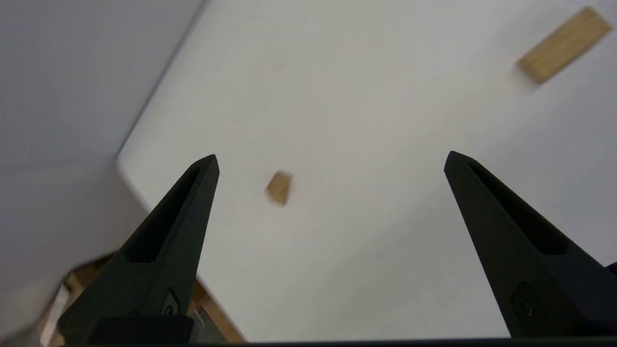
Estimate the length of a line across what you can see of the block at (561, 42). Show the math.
Actual span ≈ 3.0 cm
Edges: (553, 32), (575, 59)
Apparent span = sqrt((575 - 553)^2 + (59 - 32)^2) = 35 px
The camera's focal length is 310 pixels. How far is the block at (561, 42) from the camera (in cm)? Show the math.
Distance from the camera = focal length * actual span / apparent span = 310 * 3.0 / 35 = 26.6 cm
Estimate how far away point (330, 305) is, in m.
0.452
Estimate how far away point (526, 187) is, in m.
0.328
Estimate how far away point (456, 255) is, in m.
0.369
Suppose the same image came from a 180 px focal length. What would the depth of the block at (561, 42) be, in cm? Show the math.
Distance from the camera = focal length * actual span / apparent span = 180 * 3.0 / 35 = 15.4 cm
